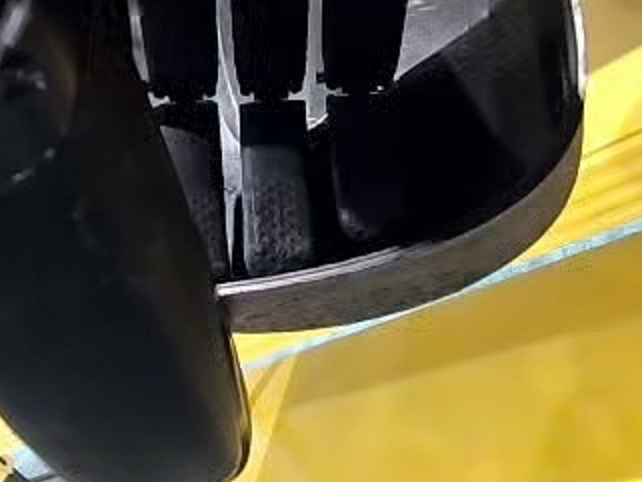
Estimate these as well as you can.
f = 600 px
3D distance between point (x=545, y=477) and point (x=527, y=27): 58.0 cm
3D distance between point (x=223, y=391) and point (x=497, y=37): 8.4 cm
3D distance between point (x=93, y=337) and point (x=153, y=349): 0.7 cm
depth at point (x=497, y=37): 12.0 cm
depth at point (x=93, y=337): 6.4 cm
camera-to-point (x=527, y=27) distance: 11.5 cm
